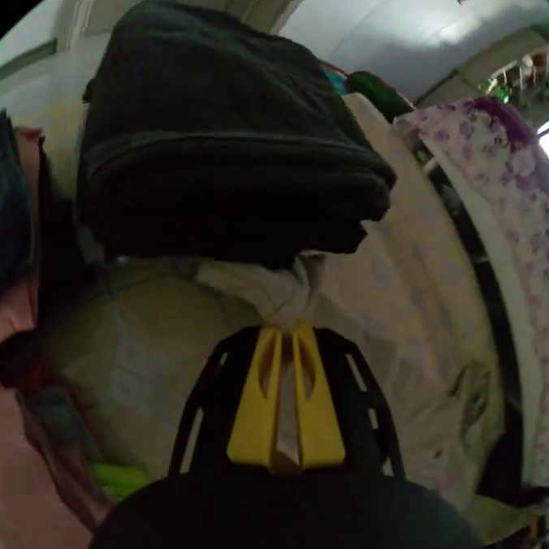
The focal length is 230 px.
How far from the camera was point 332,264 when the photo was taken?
391mm

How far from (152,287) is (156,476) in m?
0.214

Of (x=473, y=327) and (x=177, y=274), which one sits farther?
(x=473, y=327)

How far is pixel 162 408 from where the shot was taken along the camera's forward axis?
0.202 m

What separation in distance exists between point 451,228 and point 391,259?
358 millimetres

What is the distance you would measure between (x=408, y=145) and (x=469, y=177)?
25.1cm

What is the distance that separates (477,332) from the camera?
21.62 inches

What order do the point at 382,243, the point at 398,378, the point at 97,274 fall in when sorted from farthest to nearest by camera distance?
the point at 382,243 → the point at 398,378 → the point at 97,274

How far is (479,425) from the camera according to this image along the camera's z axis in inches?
18.35

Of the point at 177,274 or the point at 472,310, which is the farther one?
the point at 472,310

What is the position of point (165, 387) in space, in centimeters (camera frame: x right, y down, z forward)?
(-12.1, 11.6, 21.1)

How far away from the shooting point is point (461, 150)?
0.512 meters

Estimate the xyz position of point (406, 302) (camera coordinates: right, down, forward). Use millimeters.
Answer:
(302, 55, 467)

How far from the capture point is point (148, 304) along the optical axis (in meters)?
0.237

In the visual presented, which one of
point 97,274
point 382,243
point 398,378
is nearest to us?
point 97,274

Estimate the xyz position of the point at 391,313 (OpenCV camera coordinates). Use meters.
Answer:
(0.238, 0.072, 0.424)

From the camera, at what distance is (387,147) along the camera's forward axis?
638 mm

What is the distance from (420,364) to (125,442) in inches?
21.57

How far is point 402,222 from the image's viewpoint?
0.561 m

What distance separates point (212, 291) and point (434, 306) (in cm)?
56.3

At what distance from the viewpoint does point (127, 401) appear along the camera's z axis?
0.192 m

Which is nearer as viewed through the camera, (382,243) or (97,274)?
(97,274)

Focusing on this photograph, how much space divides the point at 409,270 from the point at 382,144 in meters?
0.427
